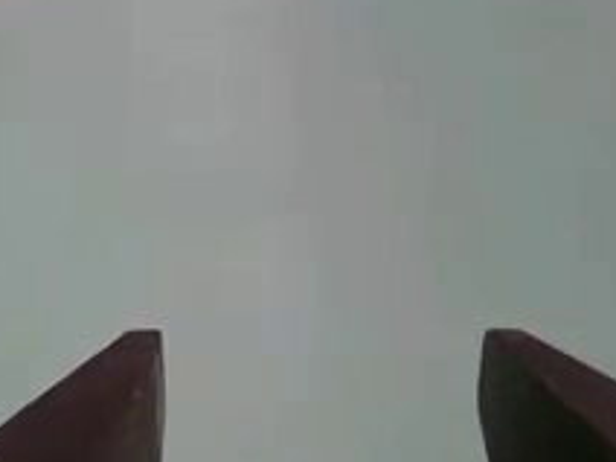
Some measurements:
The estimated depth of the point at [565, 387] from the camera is 0.091 m.
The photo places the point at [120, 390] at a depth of 0.087 m.
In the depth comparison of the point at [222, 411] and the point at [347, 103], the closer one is the point at [222, 411].
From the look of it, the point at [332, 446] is 0.262 m from the camera.
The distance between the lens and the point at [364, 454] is 0.260 m.
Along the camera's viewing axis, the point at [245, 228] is 0.329 m out.
